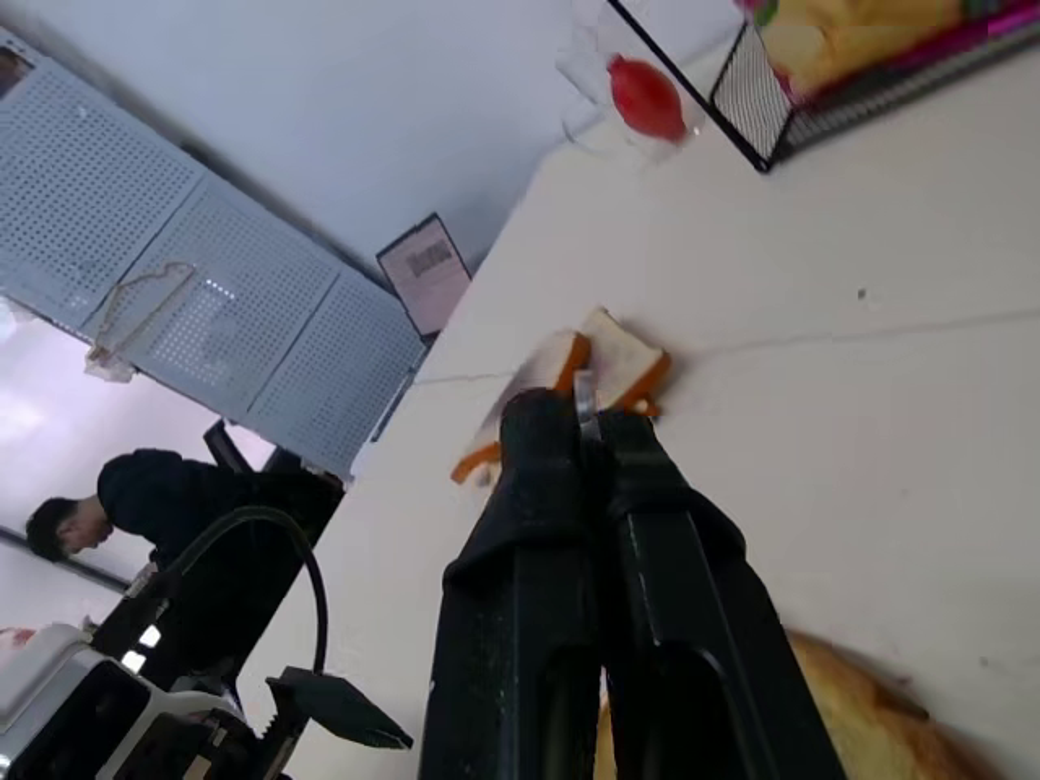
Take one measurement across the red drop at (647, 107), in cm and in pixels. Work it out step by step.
Real span ≈ 6.5 cm
Edge pixels: (638, 61), (654, 137)
Span in pixels = √((654 − 638)² + (137 − 61)²) = 78 px
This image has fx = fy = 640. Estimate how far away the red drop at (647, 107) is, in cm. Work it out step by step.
Distance from the camera = focal length × real span / span in pixels = 640 × 6.5 / 78 = 53.3 cm
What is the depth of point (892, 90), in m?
0.380
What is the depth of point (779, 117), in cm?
47.2
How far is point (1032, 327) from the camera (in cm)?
23.9
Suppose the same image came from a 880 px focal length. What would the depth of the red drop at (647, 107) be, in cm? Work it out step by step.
Distance from the camera = focal length × real span / span in pixels = 880 × 6.5 / 78 = 73.3 cm
